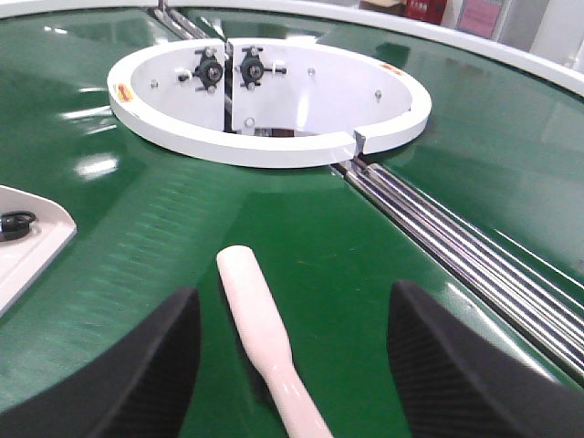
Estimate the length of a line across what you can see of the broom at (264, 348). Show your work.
Actual size ≈ 3.5 cm
Opposite edges: (248, 356), (289, 338)
Size in the image = sqrt((289 - 248)^2 + (356 - 338)^2) = 45 px
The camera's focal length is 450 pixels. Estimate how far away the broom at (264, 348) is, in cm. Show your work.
Depth = focal length * actual size / size in the image = 450 * 3.5 / 45 = 35.0 cm
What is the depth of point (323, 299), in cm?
49.0
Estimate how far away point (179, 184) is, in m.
0.639
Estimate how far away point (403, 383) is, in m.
0.106
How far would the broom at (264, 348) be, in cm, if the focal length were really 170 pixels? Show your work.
Depth = focal length * actual size / size in the image = 170 * 3.5 / 45 = 13.2 cm
